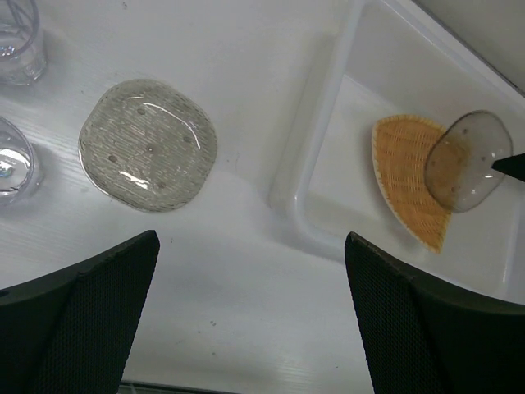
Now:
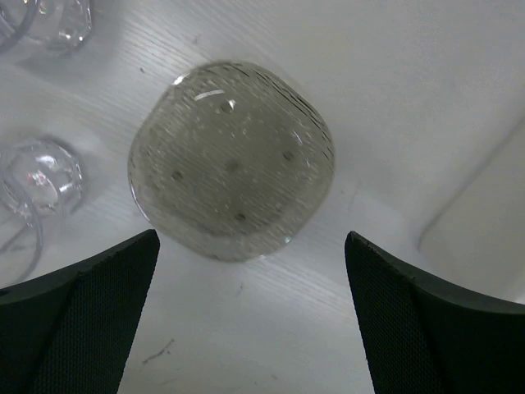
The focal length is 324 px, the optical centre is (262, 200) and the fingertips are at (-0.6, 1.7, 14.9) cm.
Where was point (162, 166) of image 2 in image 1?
[101, 153]
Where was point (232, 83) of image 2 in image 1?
[142, 94]
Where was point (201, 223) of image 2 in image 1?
[133, 190]
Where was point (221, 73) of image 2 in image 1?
[134, 88]
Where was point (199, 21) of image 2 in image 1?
[116, 63]
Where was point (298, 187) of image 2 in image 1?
[196, 159]
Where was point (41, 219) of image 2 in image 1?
[4, 201]
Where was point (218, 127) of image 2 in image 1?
[137, 123]
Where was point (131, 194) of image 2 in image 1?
[80, 176]
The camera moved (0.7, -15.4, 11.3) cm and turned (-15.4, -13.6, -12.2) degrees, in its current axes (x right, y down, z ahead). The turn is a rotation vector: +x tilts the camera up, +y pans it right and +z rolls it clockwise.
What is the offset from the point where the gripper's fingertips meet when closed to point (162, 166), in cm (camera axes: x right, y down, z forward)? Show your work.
In image 1: (101, 153)
Lens distortion: small
Corrected for the turn = (101, 153) rotated by (15.4, 13.6, 12.2) degrees = (201, 40)
Shift in y = 40 - 166 = -126 px
Pixels from centre = 40 - 200 = -160 px
Depth = (focal length * move down - pixels from centre * move ahead) / shift = (324 * (-15.4) - (-160) * 11.3) / (-126) = (-4989.6 - (-1808)) / (-126) = -3181.6 / (-126) = 25.3 cm
Right of the camera = (x - centre x) * depth / focal length = (162 - 262) * 25.3 / 324 = -7.8 cm
Down from the camera = (y - centre y) * depth / focal length = (166 - 200) * 25.3 / 324 = -2.7 cm
From the fingertips = (right, down, depth) - fingertips = (-7.8, -2.7, 25.3) - (-0.6, 1.7, 14.9) = (-7.2, -4.4, 10.4) cm
Between the fingers? no
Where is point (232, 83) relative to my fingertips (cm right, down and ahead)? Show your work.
In image 1: (142, 94)
Lens distortion: small
Corrected for the turn = (142, 94) rotated by (15.4, 13.6, 12.2) degrees = (249, -23)
Shift in y = -23 - 83 = -106 px
Pixels from centre = -23 - 200 = -223 px
Depth = (focal length * move down - pixels from centre * move ahead) / shift = (324 * (-15.4) - (-223) * 11.3) / (-106) = (-4989.6 - (-2519.9)) / (-106) = -2469.7 / (-106) = 23.3 cm
Right of the camera = (x - centre x) * depth / focal length = (232 - 262) * 23.3 / 324 = -2.2 cm
Down from the camera = (y - centre y) * depth / focal length = (83 - 200) * 23.3 / 324 = -8.4 cm
From the fingertips = (right, down, depth) - fingertips = (-2.2, -8.4, 23.3) - (-0.6, 1.7, 14.9) = (-1.6, -10.1, 8.4) cm
Between the fingers? no
